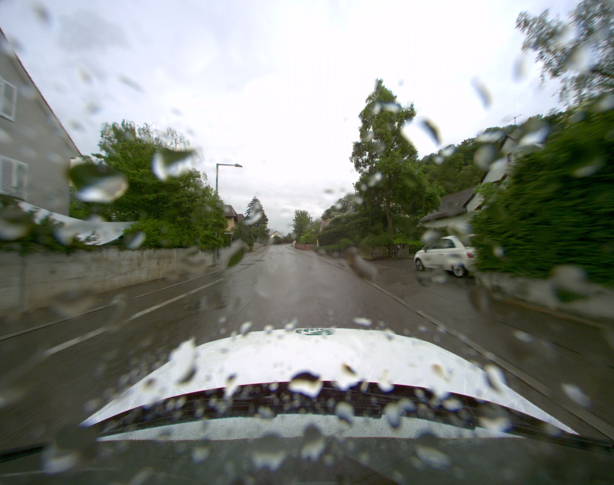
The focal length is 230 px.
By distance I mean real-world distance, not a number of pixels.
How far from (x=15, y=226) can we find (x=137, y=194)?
608 cm

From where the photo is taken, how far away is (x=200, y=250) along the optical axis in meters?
15.4

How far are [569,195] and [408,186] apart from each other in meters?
14.2

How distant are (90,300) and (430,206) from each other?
2376 cm

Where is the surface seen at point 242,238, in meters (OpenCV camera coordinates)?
(-12.84, -0.43, 42.90)

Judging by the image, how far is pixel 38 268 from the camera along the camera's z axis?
5.73 meters

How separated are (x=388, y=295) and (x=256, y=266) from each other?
39.4 feet

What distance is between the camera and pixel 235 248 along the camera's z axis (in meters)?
36.1

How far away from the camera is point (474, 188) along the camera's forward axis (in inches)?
383

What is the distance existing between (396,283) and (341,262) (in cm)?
931

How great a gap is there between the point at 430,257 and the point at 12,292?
12600mm

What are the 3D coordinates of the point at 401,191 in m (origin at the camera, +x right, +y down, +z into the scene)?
(7.18, -3.88, 18.26)

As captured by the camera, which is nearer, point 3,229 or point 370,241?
point 3,229

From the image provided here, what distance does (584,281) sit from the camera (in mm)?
3969

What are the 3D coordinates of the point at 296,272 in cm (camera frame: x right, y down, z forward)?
(-78, 163, 1202)

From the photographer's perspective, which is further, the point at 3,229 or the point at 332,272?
the point at 332,272

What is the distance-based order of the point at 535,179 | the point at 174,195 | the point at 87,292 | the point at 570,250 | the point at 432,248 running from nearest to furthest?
1. the point at 570,250
2. the point at 535,179
3. the point at 87,292
4. the point at 432,248
5. the point at 174,195

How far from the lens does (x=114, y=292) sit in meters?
7.95

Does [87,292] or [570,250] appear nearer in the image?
[570,250]

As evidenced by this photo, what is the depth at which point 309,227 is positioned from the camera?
6499 centimetres

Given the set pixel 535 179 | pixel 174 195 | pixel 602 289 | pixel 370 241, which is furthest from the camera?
pixel 370 241

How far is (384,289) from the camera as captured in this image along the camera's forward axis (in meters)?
6.90

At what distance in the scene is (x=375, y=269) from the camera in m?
11.3
